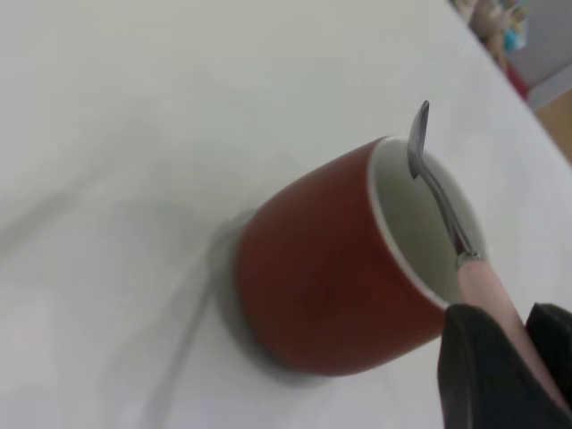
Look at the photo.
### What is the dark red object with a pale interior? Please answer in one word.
Cup

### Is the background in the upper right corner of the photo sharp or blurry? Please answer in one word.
Blurry

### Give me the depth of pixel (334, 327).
About 21.0 centimetres.

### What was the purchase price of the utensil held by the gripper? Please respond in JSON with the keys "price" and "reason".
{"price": null, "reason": "The price of the utensil cannot be determined from the photo."}

